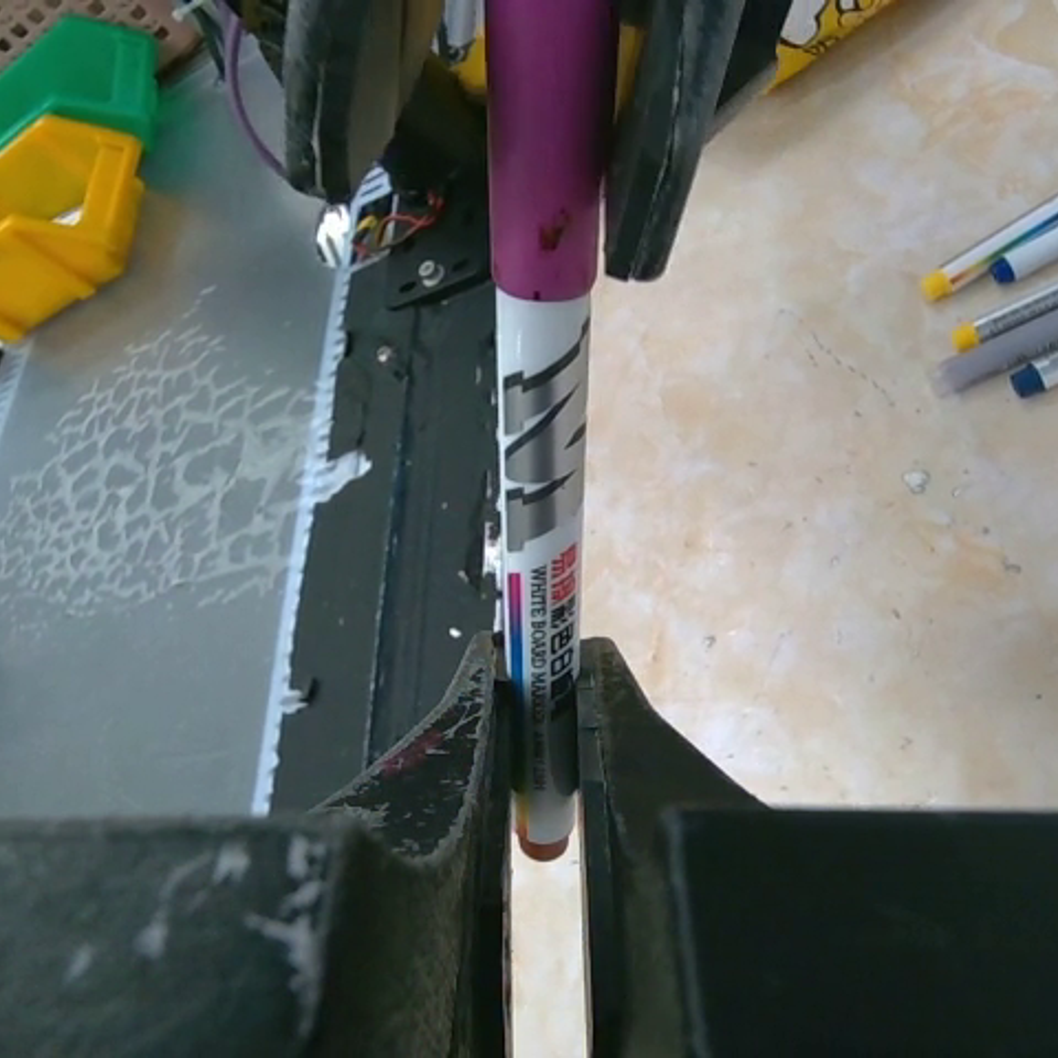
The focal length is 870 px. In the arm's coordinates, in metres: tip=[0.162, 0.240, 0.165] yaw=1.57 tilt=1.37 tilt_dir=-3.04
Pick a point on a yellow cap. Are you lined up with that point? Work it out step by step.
Yellow cap: at (937, 285)
Where the gripper would land if lowered vertically: (793, 800)
Offset right in the image ≈ 0.077 m
Offset up in the image ≈ 0.173 m
Image right, in the arm's axes = (cos(yaw), sin(yaw)) = (cos(1.57), sin(1.57)) = (0.001, 1.000)
Image up, in the arm's axes = (-sin(yaw), cos(yaw)) = (-1.000, 0.001)
Move = offset right × image right + offset up × image up = 0.077 × (0.001, 1.000) + 0.173 × (-1.000, 0.001) = (-0.173, 0.077) m
Target = tip + move = (0.162, 0.240) + (-0.173, 0.077) = (-0.011, 0.317) m
Length of the move = √((-0.173)² + 0.077²) = 0.189 m
Lined up (within 0.02 m)? 0.189 ≥ 0.02, so no
